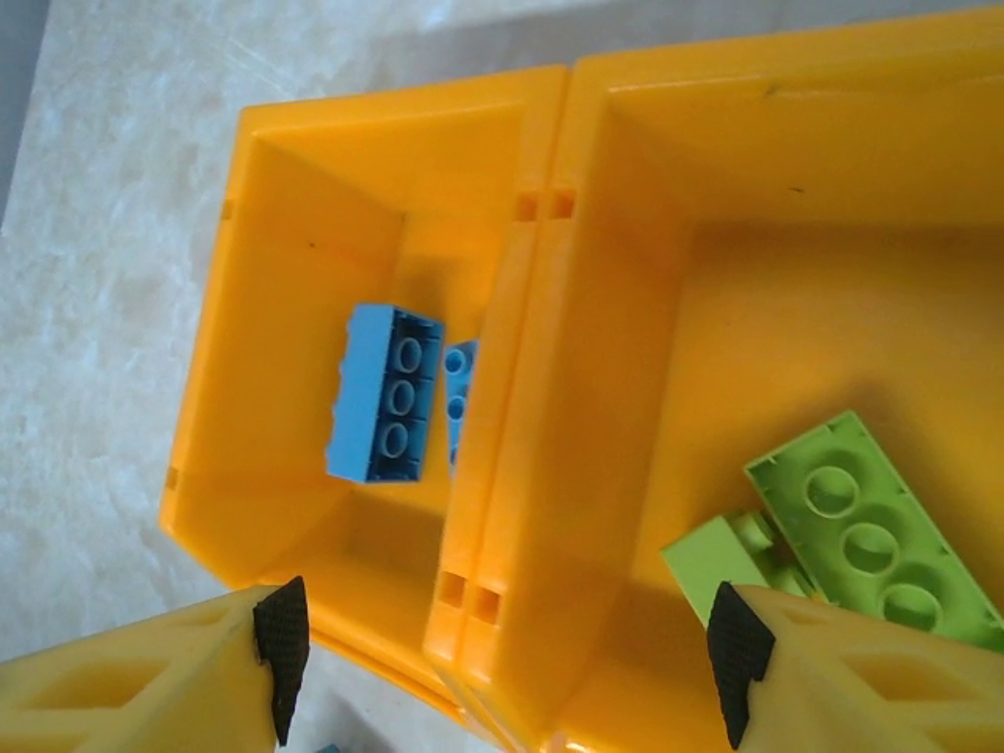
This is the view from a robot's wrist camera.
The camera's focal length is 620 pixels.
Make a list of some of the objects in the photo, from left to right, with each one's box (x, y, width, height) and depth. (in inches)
- orange plastic bin: [162, 67, 404, 653], 9.0 in
- blue toy brick: [326, 304, 118, 179], 8.9 in
- orange plastic bin: [425, 8, 579, 743], 7.3 in
- blue toy brick: [444, 340, 33, 129], 8.5 in
- green toy brick: [662, 513, 149, 113], 5.9 in
- green toy brick: [745, 411, 259, 240], 6.2 in

